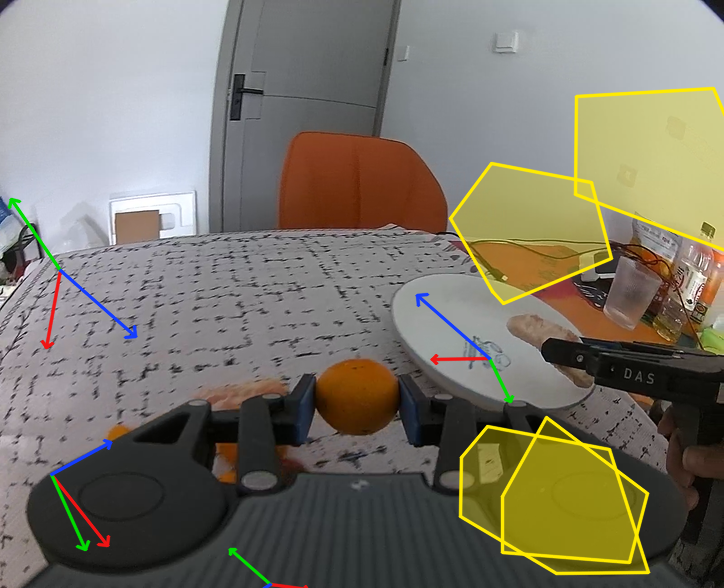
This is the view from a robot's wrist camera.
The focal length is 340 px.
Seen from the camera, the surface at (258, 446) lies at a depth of 71 mm.
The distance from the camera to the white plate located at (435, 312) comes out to 329 mm.
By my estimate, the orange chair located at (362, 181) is 821 mm from the camera.
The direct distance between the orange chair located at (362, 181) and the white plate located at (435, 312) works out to 590 mm.
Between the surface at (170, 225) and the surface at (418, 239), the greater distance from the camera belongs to the surface at (170, 225).
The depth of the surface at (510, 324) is 253 mm.
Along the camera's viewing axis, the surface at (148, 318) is 274 mm out.
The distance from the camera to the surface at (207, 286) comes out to 338 mm.
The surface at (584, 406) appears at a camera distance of 252 mm.
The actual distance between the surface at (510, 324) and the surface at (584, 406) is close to 119 mm.
